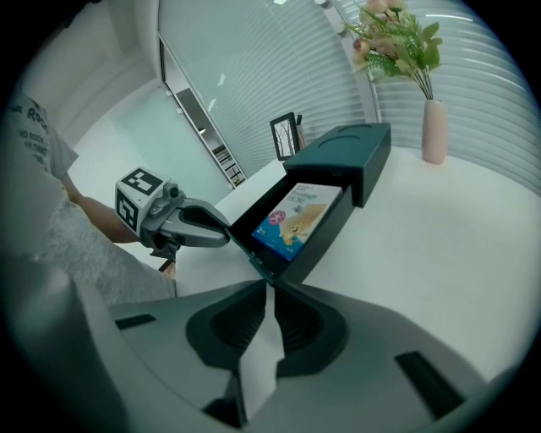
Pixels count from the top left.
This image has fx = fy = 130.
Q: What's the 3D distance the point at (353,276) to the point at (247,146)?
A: 37.6 inches.
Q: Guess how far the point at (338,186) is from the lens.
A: 6.8 inches.
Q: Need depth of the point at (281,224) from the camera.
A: 7.0 inches.
